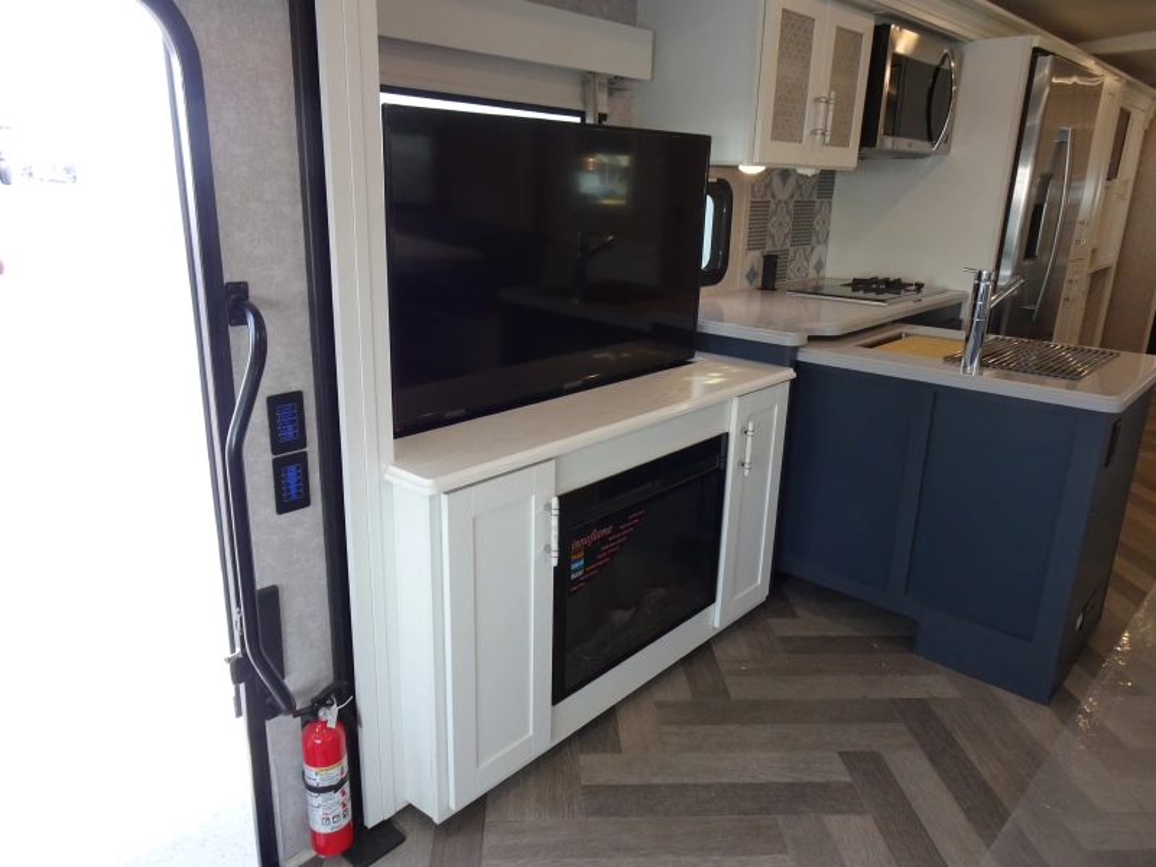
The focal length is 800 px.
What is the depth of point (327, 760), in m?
1.51
